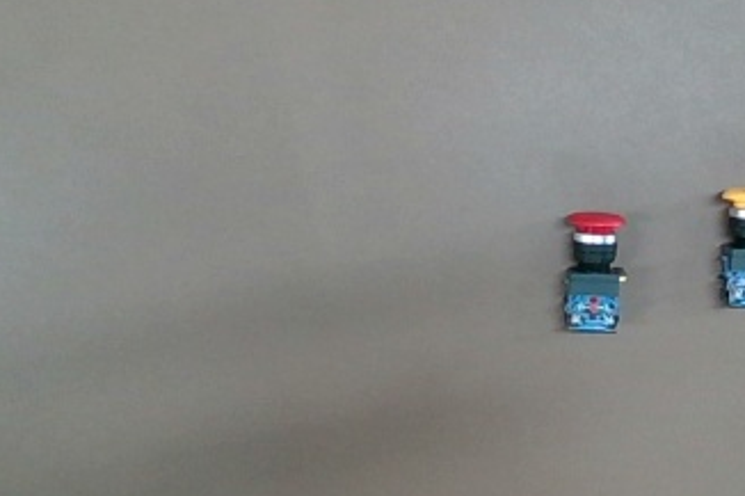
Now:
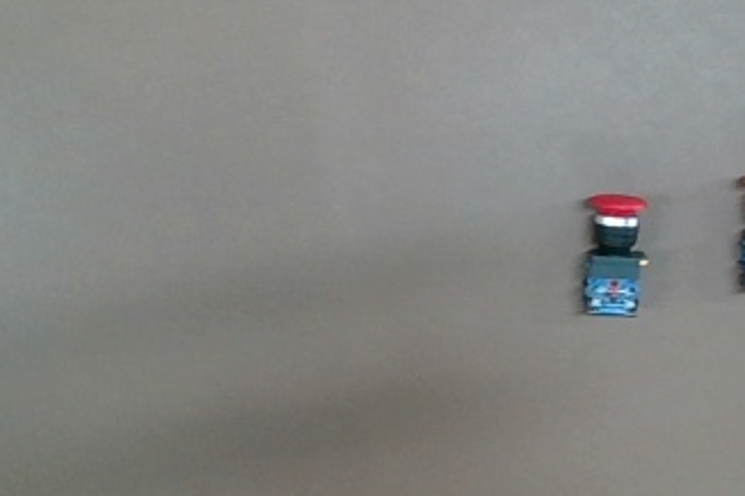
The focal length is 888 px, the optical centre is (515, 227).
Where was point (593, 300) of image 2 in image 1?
[573, 317]
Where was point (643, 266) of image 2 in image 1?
[622, 282]
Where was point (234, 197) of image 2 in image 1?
[219, 220]
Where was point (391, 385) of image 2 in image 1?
[376, 403]
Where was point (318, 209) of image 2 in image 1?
[302, 230]
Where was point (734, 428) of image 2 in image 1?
[717, 442]
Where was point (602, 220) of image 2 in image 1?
[580, 237]
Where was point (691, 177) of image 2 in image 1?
[669, 193]
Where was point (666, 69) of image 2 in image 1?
[642, 87]
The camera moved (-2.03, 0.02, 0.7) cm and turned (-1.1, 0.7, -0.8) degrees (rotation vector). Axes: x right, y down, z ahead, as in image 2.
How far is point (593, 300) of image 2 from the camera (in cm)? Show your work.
Match in image 1: (573, 317)
Lens distortion: small
Corrected for the turn = (573, 317) rotated by (1.1, -0.7, 0.8) degrees = (561, 300)
Shift in x = 561 − 593 = -32 px
Pixels from centre = 561 − 515 = 46 px
Depth = (focal length × move right − pixels from centre × move ahead) ÷ shift = (888 × (-2.03) − 46 × 0.7) ÷ (-32) = (-1802.64 − 32.2) ÷ (-32) = -1834.84 ÷ (-32) = 57.3 cm
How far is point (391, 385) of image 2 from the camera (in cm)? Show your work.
Match in image 1: (376, 403)
Lens distortion: small
Corrected for the turn = (376, 403) rotated by (1.1, -0.7, 0.8) degrees = (363, 384)
Shift in x = 363 − 391 = -28 px
Pixels from centre = 363 − 515 = -152 px
Depth = (focal length × move right − pixels from centre × move ahead) ÷ shift = (888 × (-2.03) − (-152) × 0.7) ÷ (-28) = (-1802.64 − (-106.4)) ÷ (-28) = -1696.24 ÷ (-28) = 60.6 cm
